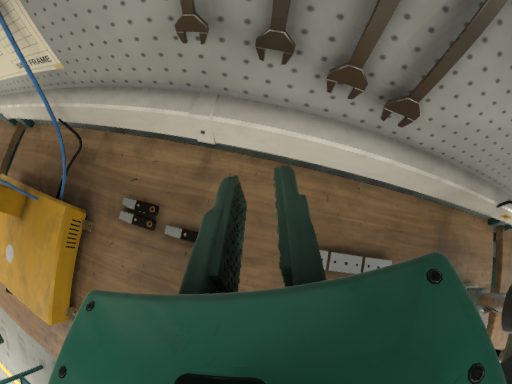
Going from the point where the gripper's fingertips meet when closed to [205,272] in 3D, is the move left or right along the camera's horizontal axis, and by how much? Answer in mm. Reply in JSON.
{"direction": "left", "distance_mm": 20}

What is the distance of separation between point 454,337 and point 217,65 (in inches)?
12.55

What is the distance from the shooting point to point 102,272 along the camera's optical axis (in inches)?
16.80

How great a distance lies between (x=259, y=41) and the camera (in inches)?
7.37

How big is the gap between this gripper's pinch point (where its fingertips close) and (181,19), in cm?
17.5

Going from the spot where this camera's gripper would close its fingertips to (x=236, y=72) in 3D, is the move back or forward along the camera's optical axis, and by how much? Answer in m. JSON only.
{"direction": "forward", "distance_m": 0.123}

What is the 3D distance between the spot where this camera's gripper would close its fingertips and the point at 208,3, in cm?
19.2

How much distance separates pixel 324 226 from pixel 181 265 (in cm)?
33.0

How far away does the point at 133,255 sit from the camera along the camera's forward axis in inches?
17.55

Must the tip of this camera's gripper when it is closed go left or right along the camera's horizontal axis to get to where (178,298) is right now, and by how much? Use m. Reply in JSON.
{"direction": "left", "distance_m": 0.022}

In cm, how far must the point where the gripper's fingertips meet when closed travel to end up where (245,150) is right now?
39.0

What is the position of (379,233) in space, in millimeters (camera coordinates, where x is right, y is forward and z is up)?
(306, 490, -103)

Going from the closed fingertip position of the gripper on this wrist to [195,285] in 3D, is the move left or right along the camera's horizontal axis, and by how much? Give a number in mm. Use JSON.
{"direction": "left", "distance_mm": 22}

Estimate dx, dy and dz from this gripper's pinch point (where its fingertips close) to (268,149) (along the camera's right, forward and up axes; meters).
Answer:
(0.018, 0.225, 0.060)

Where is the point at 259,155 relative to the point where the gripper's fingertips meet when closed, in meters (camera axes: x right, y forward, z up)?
(0.006, 0.390, 0.077)

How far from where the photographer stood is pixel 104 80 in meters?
0.305

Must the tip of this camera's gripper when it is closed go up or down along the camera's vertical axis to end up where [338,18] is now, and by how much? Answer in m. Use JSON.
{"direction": "up", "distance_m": 0.158}

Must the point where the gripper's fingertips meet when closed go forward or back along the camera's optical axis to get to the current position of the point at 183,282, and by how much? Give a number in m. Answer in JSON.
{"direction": "back", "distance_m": 0.076}

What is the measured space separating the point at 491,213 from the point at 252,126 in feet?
2.168

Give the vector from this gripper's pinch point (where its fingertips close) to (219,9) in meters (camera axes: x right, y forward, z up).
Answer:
(-0.041, 0.030, 0.179)
